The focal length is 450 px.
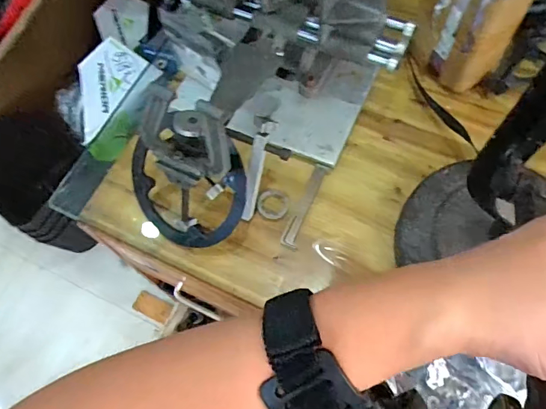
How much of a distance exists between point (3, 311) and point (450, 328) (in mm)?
1598

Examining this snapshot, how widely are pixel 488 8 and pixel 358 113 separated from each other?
0.219 metres

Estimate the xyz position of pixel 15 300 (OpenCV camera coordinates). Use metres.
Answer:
(-0.831, 0.310, 1.464)

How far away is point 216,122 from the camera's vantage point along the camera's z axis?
0.499m

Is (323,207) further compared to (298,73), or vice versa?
(298,73)

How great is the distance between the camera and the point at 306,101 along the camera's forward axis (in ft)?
2.378

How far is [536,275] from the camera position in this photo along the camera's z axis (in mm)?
178

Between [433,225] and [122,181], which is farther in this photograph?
[122,181]

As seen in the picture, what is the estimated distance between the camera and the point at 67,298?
4.968 ft

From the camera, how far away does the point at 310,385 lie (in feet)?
0.615

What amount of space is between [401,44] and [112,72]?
91.8 centimetres

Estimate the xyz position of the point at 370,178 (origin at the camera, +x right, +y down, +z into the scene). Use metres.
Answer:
(0.143, -0.038, 0.664)

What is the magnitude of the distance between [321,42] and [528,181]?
0.355m

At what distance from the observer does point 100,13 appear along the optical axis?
5.300ft

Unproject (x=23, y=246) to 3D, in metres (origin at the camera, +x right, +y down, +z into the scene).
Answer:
(-0.803, 0.136, 1.455)

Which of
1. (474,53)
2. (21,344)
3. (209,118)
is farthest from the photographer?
(21,344)

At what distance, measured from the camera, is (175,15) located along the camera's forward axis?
0.679 m

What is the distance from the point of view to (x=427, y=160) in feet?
2.231

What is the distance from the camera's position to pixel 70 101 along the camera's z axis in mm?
1273

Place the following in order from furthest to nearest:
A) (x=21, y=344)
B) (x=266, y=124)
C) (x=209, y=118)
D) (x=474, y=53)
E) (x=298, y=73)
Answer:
(x=21, y=344) > (x=298, y=73) > (x=474, y=53) > (x=266, y=124) > (x=209, y=118)

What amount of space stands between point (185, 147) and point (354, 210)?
25.0cm

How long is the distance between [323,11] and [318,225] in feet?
0.935

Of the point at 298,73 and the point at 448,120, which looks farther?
the point at 298,73
